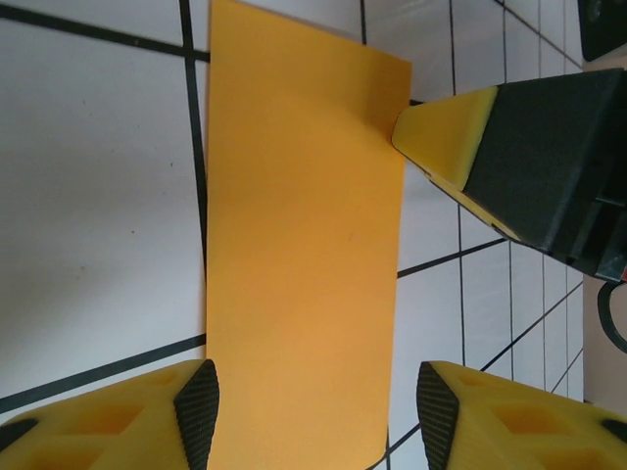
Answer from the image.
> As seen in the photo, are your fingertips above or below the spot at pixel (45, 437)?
Above.
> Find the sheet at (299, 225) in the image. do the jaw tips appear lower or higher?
Lower.
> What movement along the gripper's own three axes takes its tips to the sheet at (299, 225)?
Left: 0.7 centimetres, then up: 0.2 centimetres, then forward: 8.5 centimetres.
